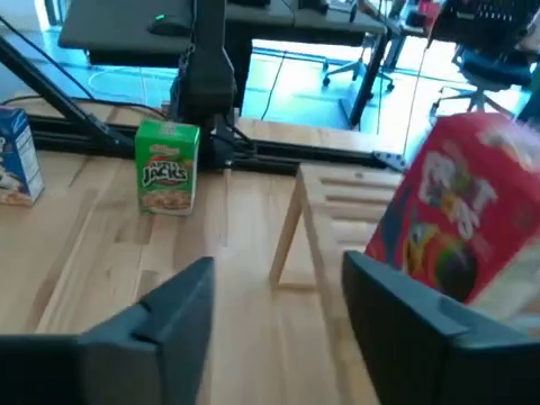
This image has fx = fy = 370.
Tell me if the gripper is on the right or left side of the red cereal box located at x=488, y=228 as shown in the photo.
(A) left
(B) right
A
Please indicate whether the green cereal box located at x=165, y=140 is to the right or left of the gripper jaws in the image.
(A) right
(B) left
B
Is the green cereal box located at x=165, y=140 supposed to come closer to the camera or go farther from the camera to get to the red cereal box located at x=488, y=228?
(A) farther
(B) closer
B
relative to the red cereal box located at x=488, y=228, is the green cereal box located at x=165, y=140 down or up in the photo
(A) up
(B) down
A
